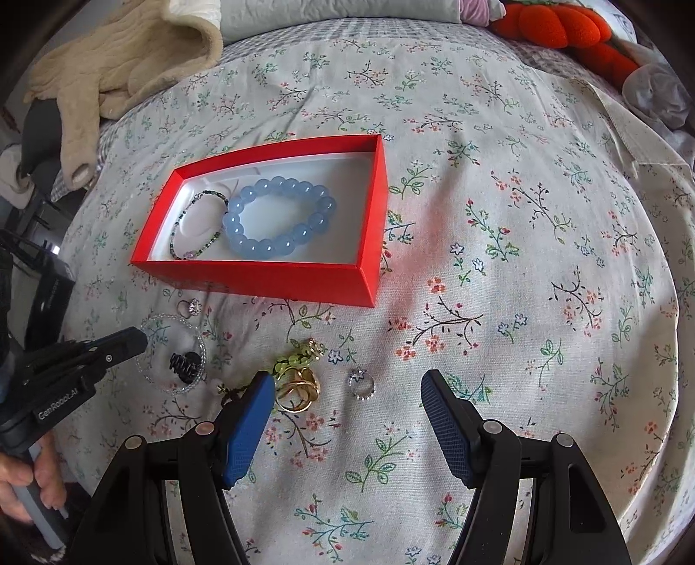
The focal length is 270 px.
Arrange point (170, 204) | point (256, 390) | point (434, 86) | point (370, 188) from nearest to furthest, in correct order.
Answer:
1. point (256, 390)
2. point (370, 188)
3. point (170, 204)
4. point (434, 86)

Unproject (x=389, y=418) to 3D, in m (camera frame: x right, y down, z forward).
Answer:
(0.024, 0.065, 0.145)

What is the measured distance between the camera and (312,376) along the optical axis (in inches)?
6.01

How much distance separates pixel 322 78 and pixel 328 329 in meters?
0.34

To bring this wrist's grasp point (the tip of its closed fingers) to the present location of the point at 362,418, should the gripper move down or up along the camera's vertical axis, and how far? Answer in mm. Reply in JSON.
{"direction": "down", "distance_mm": 29}

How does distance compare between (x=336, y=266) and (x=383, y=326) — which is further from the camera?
(x=383, y=326)

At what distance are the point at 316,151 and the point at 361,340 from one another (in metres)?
0.12

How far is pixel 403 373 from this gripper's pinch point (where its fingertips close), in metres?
0.04

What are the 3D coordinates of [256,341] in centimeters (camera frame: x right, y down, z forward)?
(-6.1, 2.3, 16.8)

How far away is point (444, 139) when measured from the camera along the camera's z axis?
19.8 cm

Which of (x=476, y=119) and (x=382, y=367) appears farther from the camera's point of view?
(x=476, y=119)

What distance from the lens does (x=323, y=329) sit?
165 mm

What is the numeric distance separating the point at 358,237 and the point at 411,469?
13.3cm

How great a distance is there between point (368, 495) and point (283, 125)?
13.24 inches

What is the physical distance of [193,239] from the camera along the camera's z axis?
17.0cm

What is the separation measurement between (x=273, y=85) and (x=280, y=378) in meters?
0.38

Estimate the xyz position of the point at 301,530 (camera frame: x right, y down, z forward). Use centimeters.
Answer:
(-2.9, 13.8, 12.0)

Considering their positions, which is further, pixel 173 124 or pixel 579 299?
pixel 173 124

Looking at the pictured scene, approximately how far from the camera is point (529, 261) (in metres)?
0.16

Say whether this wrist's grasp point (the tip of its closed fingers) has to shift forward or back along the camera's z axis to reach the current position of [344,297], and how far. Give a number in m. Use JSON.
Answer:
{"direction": "forward", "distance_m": 0.022}

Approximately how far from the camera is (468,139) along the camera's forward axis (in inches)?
7.56

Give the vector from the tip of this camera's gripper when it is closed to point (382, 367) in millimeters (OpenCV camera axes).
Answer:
(19, -1, 24)

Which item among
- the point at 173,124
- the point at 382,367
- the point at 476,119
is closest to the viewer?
the point at 382,367

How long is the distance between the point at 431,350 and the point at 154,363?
0.22 meters

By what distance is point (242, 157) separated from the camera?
16.3 centimetres

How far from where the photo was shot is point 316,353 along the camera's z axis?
16.4 centimetres

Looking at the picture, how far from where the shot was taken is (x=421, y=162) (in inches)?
7.65
